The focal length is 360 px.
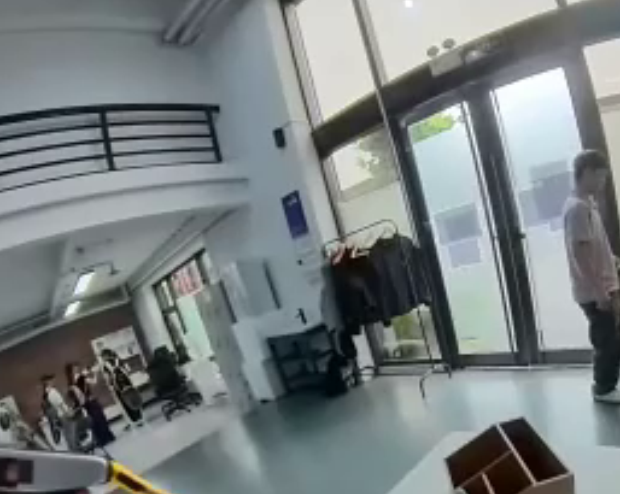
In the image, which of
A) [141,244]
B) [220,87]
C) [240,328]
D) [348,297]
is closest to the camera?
[348,297]

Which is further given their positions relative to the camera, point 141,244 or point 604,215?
point 141,244

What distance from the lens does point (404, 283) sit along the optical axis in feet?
10.13

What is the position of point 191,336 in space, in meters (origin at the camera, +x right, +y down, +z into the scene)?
(-2.016, 1.389, 6.180)

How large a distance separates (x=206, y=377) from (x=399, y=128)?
14.843 feet

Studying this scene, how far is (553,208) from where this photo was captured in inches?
97.92

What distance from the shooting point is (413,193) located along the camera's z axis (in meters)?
3.37

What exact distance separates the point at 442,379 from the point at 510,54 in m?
2.83

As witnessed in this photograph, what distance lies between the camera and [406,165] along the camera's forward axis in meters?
3.41

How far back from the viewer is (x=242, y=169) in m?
4.76

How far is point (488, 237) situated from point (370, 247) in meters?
1.00

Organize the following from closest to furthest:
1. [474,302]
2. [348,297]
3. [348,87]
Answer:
1. [474,302]
2. [348,297]
3. [348,87]

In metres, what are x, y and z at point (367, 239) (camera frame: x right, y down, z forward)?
(0.523, -0.076, 3.463)

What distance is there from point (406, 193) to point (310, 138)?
1.38 metres

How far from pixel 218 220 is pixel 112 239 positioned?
145.5cm

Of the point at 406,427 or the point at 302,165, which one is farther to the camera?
the point at 302,165

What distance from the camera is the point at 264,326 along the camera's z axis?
14.596ft

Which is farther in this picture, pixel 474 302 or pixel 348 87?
pixel 348 87

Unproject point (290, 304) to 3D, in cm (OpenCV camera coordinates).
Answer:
(-23.9, 67.0, 443.3)

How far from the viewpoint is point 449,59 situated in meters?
2.97

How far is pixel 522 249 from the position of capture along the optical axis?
2.66m

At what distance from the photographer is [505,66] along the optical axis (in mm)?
2668

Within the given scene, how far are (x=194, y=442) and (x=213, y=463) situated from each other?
917 millimetres
